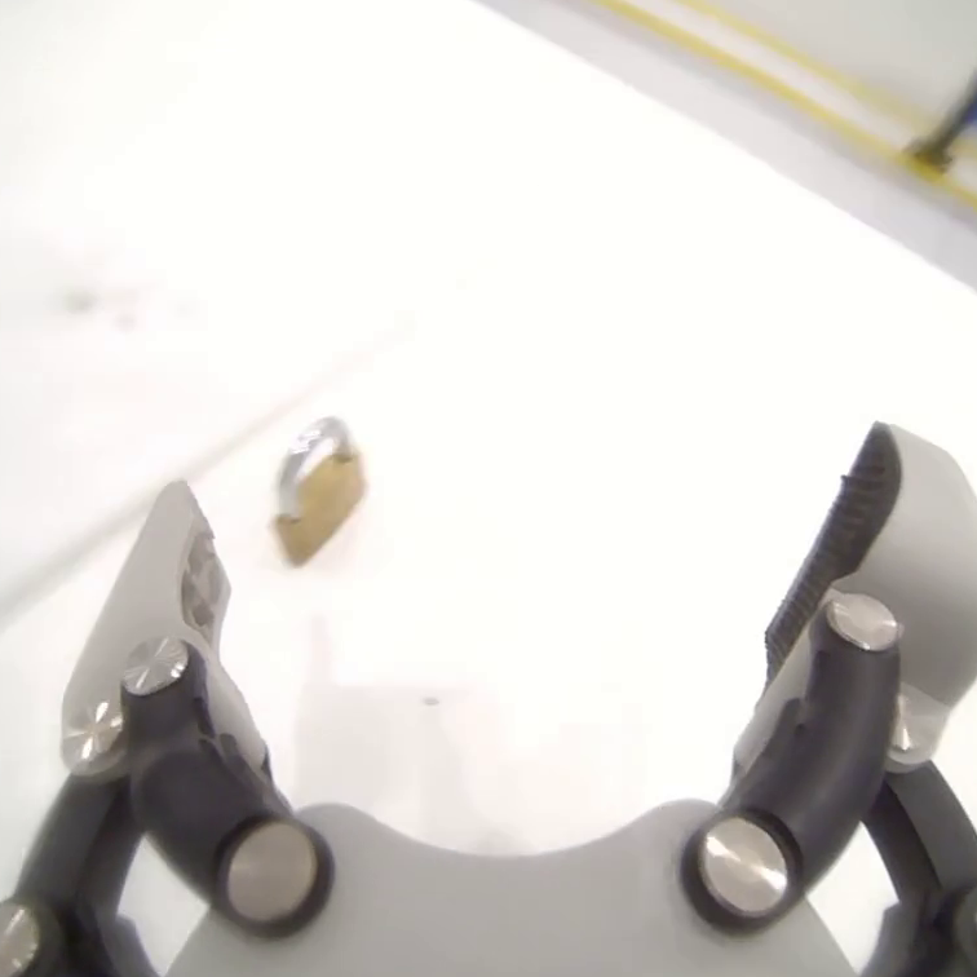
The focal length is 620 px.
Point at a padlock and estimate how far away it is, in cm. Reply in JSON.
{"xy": [321, 489], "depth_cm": 22.8}
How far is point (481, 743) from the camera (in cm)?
22.3
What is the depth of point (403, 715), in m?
0.224
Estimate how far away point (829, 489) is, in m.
0.307
